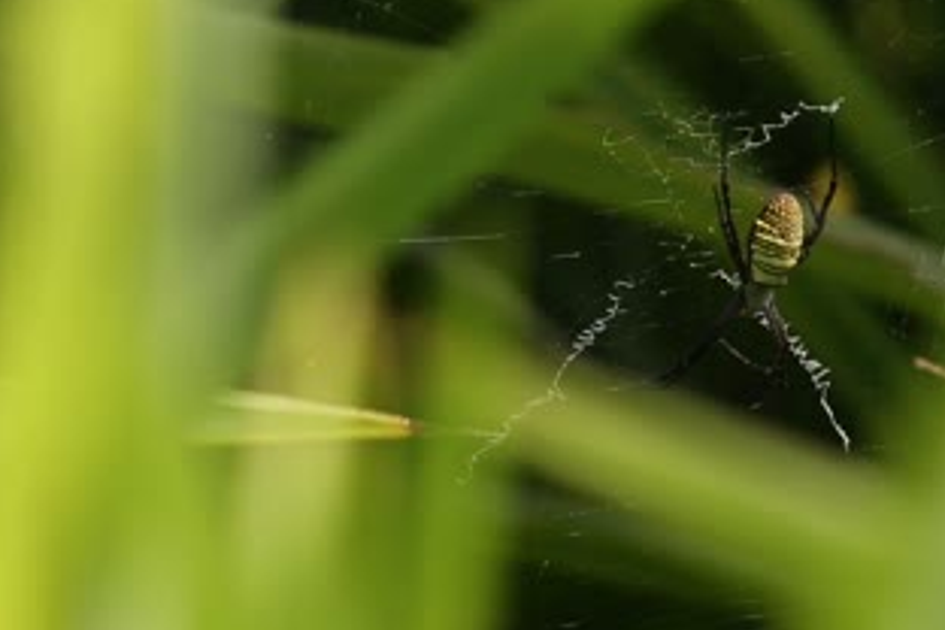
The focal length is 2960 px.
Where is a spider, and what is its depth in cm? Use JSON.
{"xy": [761, 258], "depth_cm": 45.4}
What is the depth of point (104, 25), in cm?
25.0
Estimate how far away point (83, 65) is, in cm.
25.2
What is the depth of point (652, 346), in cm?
48.2
